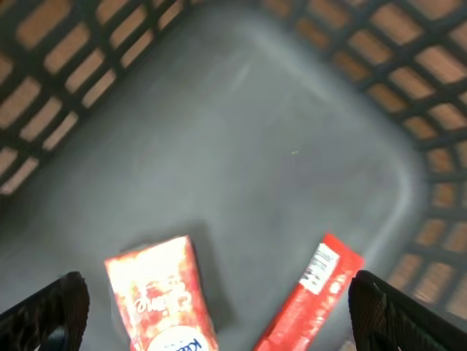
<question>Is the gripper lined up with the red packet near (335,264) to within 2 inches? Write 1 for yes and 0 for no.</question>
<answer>0</answer>
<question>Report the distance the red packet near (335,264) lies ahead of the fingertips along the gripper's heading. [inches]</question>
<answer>4.2 inches</answer>
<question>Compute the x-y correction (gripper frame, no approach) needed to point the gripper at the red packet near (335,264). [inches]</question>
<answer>3.3 inches right, 3.4 inches down</answer>
